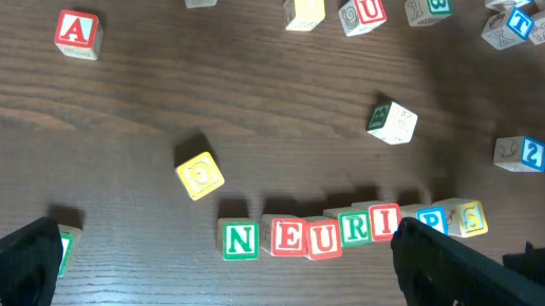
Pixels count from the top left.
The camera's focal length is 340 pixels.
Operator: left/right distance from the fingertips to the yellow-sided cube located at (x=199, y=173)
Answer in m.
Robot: Left by 0.020 m
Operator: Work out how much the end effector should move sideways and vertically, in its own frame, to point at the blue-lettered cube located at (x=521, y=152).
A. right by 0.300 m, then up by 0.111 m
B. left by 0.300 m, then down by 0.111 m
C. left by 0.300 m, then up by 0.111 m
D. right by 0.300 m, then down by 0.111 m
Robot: D
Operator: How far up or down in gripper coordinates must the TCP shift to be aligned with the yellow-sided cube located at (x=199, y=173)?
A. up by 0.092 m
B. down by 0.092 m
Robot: B
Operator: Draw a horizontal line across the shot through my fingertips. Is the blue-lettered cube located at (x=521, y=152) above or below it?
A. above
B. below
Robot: A
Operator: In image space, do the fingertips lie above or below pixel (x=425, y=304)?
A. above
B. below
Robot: A
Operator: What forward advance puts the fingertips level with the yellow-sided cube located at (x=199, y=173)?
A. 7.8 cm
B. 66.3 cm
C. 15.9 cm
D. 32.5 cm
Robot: C
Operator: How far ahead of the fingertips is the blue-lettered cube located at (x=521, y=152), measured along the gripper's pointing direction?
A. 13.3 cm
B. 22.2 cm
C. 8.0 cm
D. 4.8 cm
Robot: B
